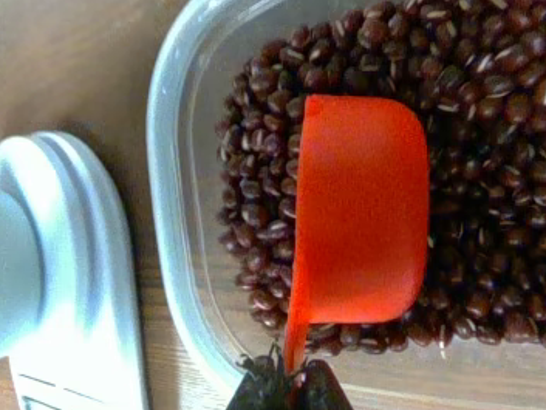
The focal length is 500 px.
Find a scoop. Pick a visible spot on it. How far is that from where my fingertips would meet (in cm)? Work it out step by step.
Where the fingertips would meet: at (297, 384), depth ≈ 9.5 cm
Scoop: at (362, 175), depth ≈ 10.4 cm
Ahead = object depth - fingertip depth = 10.4 - 9.5 = 0.9 cm
Right of the fingertips ≈ 1.3 cm
Down from the fingertips ≈ -4.0 cm
Total distance = sqrt(ahead^2 + right^2 + down^2) = sqrt(0.9^2 + 1.3^2 + (-4.0)^2) = 4.3 cm
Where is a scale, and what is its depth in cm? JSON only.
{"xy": [78, 370], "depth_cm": 29.6}
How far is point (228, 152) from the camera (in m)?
0.156
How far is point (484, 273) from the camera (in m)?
0.126
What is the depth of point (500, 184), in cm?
12.2
